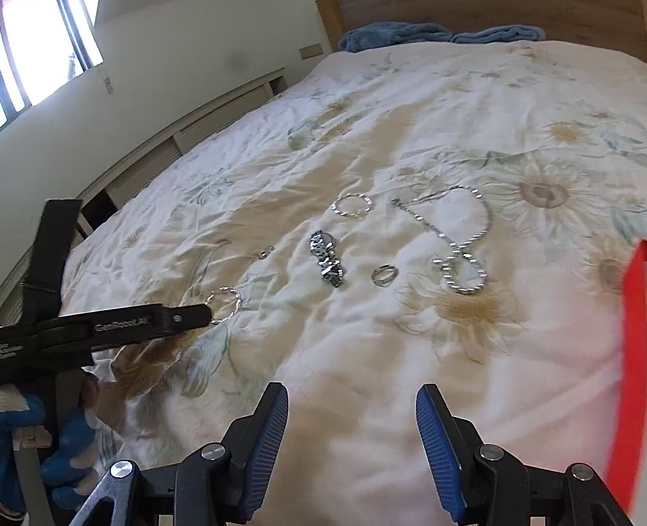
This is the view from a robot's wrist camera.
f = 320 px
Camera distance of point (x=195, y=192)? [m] Roughly 0.533 m.
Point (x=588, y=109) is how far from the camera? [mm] Estimated at 394 mm.
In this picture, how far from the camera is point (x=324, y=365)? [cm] About 19.7 cm from the camera.
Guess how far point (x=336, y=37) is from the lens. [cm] About 157.7 cm.
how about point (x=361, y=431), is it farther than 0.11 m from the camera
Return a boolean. true
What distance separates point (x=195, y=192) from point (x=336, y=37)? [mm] About 1646 mm apart.
